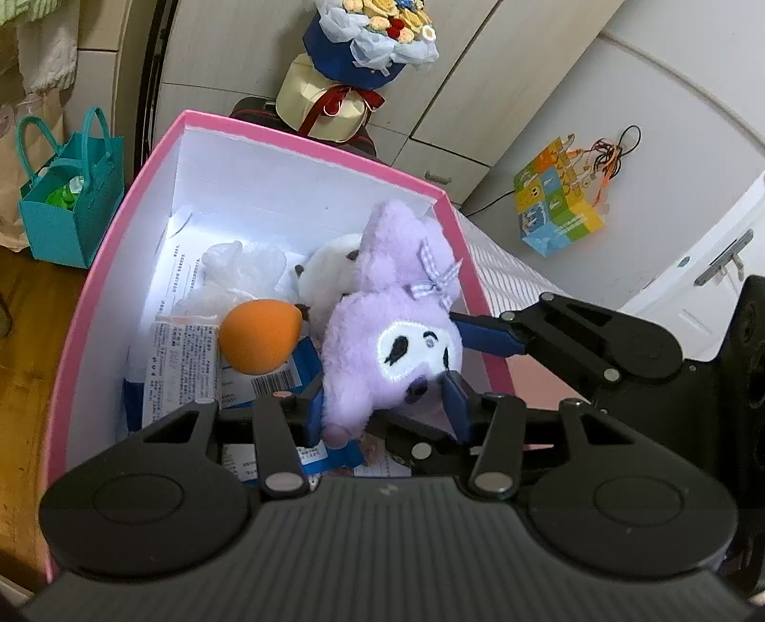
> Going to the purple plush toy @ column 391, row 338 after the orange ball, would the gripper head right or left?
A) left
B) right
B)
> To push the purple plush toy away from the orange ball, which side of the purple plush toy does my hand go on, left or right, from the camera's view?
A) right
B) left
B)
